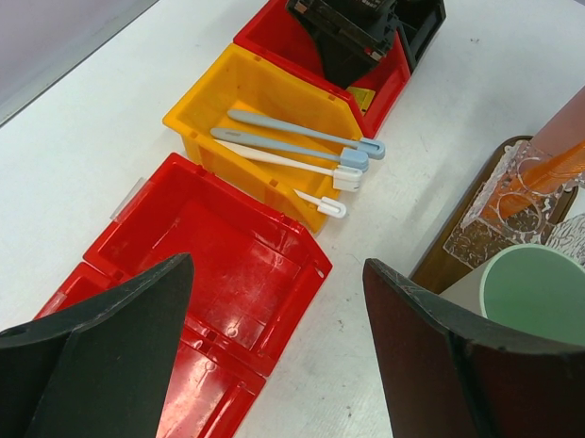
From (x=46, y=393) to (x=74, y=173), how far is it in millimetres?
403

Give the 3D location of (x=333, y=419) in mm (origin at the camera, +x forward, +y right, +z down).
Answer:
(343, 38, 188)

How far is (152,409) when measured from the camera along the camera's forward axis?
0.356ft

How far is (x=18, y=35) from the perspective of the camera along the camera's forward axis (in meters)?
0.416

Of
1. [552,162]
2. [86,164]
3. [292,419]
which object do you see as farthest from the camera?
[86,164]

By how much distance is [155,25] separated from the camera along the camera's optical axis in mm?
486

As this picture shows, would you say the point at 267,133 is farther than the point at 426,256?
Yes

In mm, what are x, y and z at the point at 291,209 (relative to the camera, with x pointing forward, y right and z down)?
(350, -1, -9)

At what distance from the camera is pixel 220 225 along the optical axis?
1.292 ft

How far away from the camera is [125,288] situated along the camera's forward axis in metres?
0.104

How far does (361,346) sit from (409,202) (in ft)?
0.565

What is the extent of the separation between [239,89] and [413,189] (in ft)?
0.768

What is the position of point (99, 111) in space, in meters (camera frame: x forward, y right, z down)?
(0.433, -0.228, -0.127)

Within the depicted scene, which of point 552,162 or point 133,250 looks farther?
point 133,250

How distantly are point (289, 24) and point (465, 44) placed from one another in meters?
0.258

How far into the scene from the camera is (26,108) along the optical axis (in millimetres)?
425

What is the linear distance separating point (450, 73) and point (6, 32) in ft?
1.773

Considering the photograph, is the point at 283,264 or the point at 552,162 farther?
the point at 283,264

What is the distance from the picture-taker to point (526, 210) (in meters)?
0.318

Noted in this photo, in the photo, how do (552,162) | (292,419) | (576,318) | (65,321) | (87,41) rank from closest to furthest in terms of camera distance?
(65,321) < (576,318) < (552,162) < (292,419) < (87,41)

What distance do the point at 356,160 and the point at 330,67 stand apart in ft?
0.327

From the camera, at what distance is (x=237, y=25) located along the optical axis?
49.9 cm

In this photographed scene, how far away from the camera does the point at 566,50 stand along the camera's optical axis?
0.542 metres
